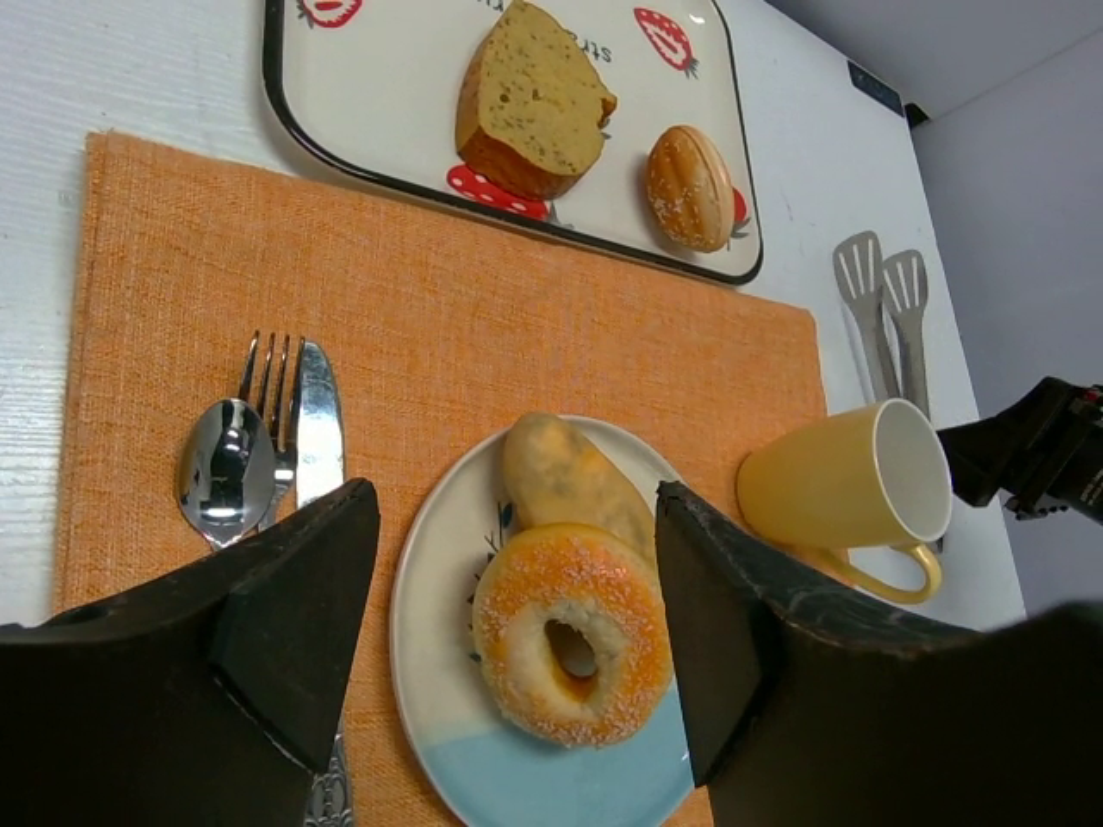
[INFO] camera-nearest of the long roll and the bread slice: the long roll
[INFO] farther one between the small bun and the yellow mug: the small bun
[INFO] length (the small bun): 83 mm
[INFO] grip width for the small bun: 53 mm
